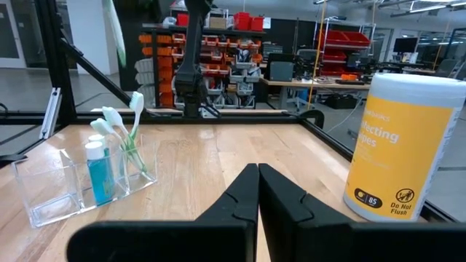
Input: am i left of the toothbrush near column 112, row 116
Write 1 for yes and 0 for no.
Output: 0
Input: am i left of the white lid near column 95, row 146
Write 1 for yes and 0 for no.
Output: 0
